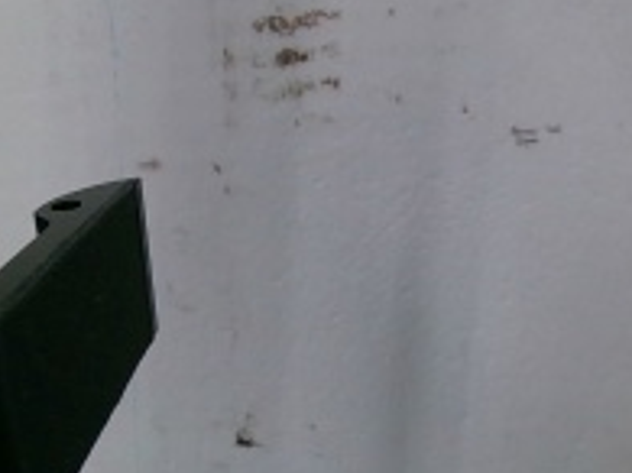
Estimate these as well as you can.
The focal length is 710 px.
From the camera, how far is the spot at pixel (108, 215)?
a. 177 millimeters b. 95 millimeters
b
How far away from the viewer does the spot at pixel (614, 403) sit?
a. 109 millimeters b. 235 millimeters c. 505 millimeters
b
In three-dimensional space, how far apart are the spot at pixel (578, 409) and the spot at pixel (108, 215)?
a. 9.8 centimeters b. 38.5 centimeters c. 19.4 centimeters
c
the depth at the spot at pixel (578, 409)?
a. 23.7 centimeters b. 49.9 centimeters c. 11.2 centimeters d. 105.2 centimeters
a
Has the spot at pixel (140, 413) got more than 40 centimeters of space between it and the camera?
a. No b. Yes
a
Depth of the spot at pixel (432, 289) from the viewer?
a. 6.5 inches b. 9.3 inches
b
